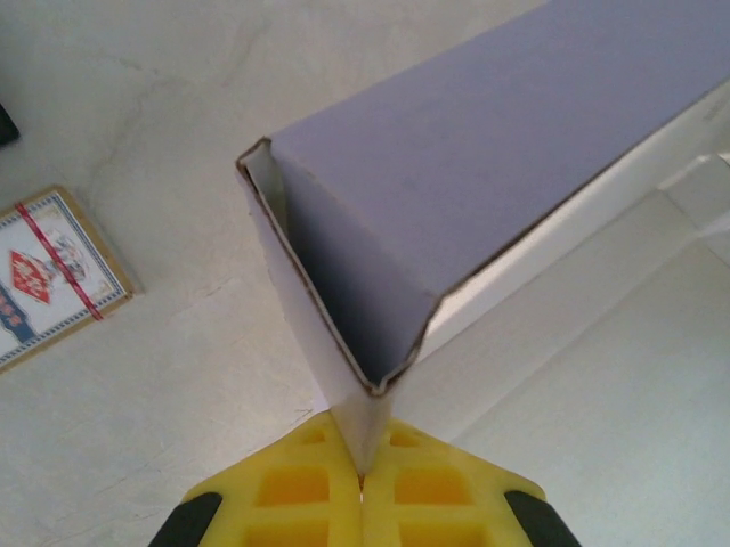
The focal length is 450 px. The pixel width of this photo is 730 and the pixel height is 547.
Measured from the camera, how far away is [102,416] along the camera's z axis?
21.5cm

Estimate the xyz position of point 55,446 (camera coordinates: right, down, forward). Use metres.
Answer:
(-0.145, 0.082, 0.211)

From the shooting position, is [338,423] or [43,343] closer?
[338,423]

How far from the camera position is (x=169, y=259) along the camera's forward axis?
0.220 metres

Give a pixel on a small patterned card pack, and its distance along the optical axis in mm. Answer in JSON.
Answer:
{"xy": [51, 275], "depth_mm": 191}

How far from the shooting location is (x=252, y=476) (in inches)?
2.67

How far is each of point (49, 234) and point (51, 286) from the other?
0.023m

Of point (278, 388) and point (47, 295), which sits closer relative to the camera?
point (47, 295)

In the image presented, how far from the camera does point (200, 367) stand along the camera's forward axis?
0.225 metres

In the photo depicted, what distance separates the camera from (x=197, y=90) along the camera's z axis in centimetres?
22.0

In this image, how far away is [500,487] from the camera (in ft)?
0.211

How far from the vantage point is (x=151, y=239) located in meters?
0.217

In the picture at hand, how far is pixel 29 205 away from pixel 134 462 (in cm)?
12.9

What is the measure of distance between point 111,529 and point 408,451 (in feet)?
0.708

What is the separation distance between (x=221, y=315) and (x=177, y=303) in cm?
2.2

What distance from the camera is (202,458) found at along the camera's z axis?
0.227 meters

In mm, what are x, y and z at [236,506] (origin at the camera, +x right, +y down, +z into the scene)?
(-17, 31, 60)

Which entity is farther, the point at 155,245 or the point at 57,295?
the point at 155,245
